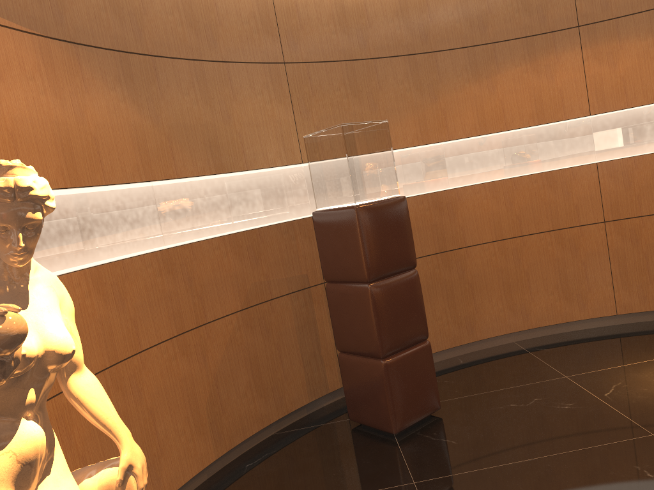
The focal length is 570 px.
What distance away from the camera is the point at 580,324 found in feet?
16.6

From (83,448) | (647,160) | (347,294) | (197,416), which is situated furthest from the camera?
(647,160)

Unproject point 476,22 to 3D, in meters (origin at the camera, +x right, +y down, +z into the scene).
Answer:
(1.26, -1.87, 4.76)

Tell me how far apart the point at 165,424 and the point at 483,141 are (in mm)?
3376

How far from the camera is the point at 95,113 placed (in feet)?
9.85

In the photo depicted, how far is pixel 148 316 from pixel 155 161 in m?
0.91

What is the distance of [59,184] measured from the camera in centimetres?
273

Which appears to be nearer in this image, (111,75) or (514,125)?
(111,75)

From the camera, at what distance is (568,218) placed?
4918 mm

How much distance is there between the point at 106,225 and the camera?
9.77 ft

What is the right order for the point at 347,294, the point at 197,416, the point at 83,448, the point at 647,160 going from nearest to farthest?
the point at 83,448, the point at 197,416, the point at 347,294, the point at 647,160

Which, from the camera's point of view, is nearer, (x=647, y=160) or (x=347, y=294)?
(x=347, y=294)

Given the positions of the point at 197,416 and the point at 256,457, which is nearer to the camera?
the point at 197,416

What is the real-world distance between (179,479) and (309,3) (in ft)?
11.2

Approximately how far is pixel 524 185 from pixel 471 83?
985 mm

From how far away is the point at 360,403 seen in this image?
12.3ft

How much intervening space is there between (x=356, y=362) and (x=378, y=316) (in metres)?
0.41

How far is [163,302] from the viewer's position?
10.8 ft

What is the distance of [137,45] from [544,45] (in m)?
3.33

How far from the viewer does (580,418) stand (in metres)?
3.41

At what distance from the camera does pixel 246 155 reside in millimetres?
3921

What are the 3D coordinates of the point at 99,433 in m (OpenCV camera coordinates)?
(-1.10, 0.92, 2.75)

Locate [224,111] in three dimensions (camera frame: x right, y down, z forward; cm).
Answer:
(-69, -90, 381)
